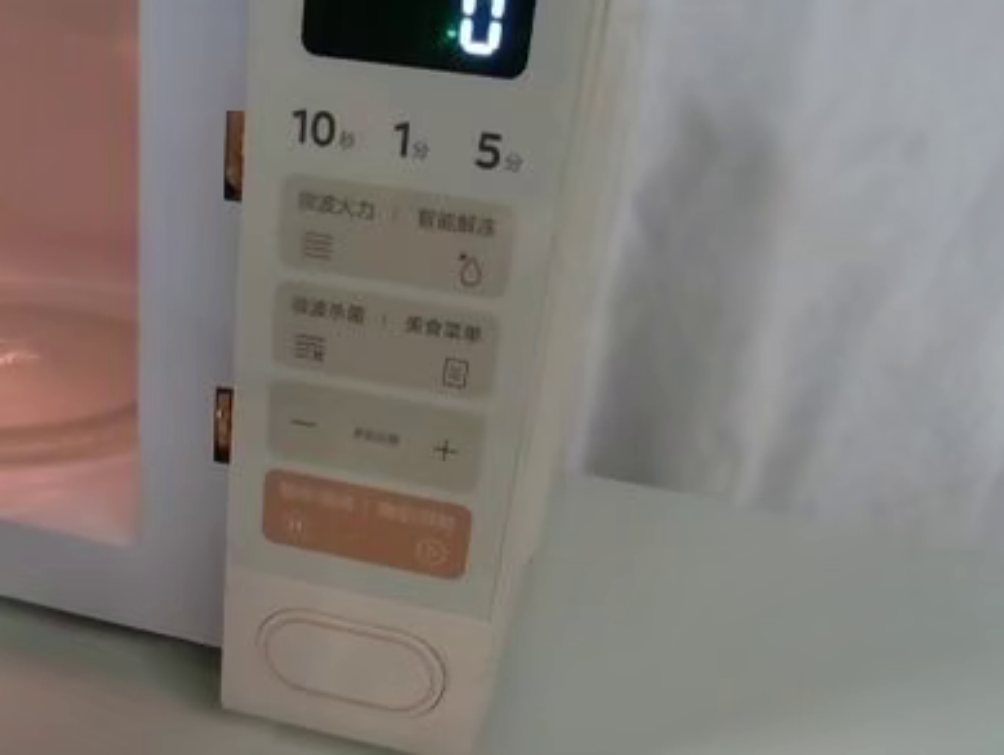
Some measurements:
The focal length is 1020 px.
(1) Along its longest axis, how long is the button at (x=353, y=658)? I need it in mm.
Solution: 58 mm
